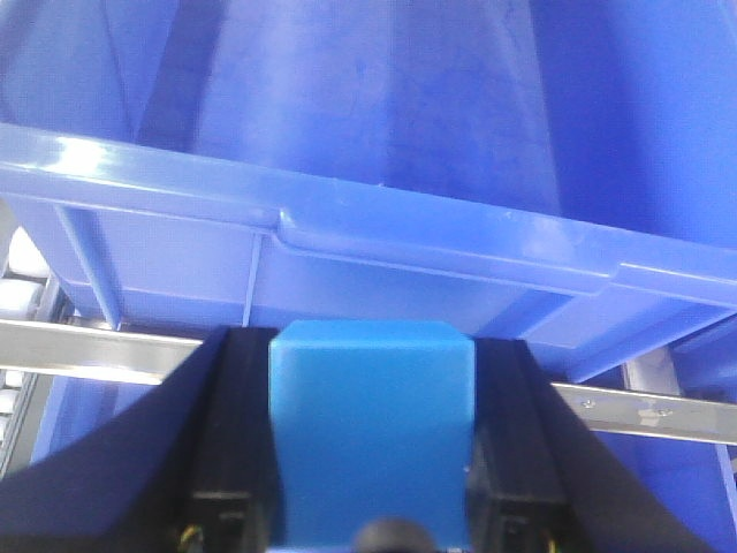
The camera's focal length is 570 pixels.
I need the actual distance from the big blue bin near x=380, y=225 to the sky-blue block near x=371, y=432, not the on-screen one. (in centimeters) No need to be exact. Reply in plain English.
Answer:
Roughly 10 cm.
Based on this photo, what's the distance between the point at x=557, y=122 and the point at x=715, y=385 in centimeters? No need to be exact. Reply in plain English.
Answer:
I'd say 22 cm.
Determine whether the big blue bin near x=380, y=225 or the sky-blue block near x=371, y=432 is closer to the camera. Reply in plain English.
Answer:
Looks like the sky-blue block.
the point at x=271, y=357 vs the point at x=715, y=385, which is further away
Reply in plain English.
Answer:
It would be the point at x=715, y=385.
